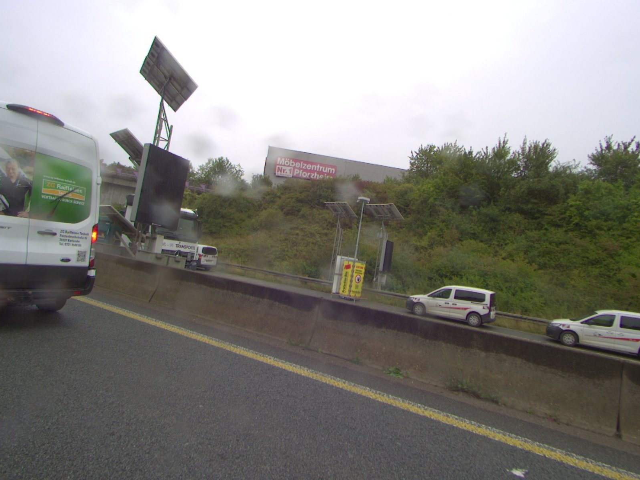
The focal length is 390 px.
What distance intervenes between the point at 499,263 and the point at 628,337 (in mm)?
10688

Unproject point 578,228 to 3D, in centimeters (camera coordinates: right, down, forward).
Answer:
(1942, -86, 2979)

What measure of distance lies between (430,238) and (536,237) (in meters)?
7.72

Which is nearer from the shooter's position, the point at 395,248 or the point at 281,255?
the point at 395,248

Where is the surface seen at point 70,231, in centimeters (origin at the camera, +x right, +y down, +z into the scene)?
(-341, -11, 540)

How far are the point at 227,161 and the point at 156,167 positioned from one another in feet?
201

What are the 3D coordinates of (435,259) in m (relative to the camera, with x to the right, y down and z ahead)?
(8.50, 1.42, 29.09)

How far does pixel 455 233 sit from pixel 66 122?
98.6 feet

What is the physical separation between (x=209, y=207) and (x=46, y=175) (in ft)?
133

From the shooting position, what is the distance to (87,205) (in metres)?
5.60

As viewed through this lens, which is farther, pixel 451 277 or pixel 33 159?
pixel 451 277

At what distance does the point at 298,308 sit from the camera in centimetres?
662

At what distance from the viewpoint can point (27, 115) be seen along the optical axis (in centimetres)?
493

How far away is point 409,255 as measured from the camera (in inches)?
1256

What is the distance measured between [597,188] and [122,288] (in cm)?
3440

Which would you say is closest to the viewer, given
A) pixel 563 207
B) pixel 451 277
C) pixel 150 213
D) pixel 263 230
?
pixel 150 213

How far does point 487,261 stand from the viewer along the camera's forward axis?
87.8 ft

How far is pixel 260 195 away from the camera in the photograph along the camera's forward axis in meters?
49.4

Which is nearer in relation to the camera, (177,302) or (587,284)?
(177,302)

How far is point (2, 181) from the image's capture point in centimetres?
471

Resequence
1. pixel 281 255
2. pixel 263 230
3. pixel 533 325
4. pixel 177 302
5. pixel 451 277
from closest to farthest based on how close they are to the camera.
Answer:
pixel 177 302
pixel 533 325
pixel 451 277
pixel 281 255
pixel 263 230

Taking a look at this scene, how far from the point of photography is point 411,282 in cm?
2759

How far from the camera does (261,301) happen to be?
278 inches
